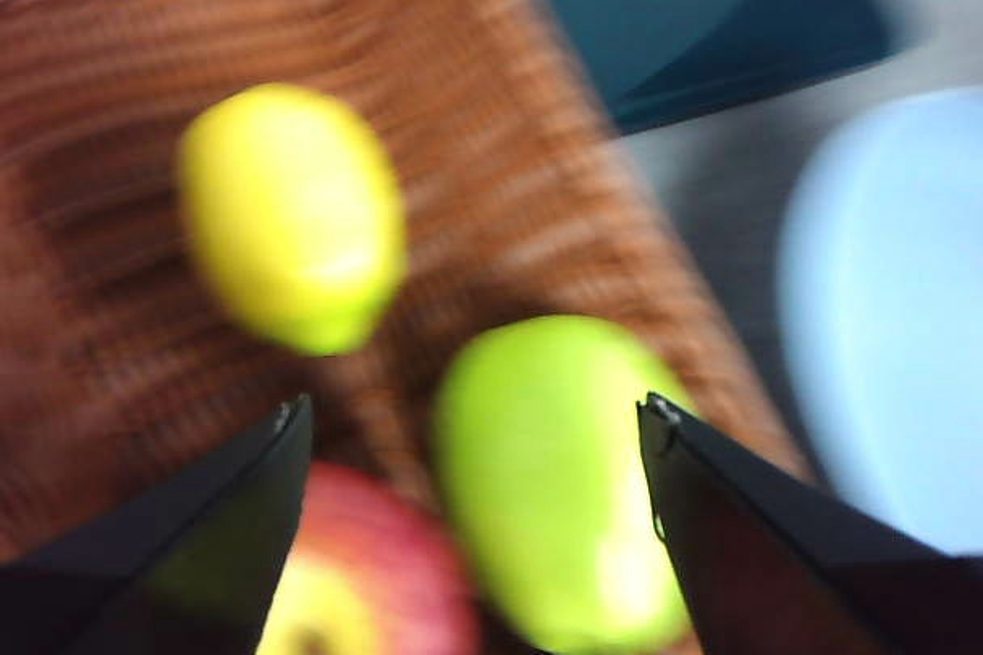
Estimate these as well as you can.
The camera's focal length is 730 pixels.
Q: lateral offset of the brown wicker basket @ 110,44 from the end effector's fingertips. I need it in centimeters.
Left by 12.2cm
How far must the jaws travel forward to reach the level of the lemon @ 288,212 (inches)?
2.8in
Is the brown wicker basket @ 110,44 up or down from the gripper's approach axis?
Up
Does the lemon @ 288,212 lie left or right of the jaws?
Left
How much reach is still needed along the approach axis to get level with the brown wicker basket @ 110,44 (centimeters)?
14.1cm
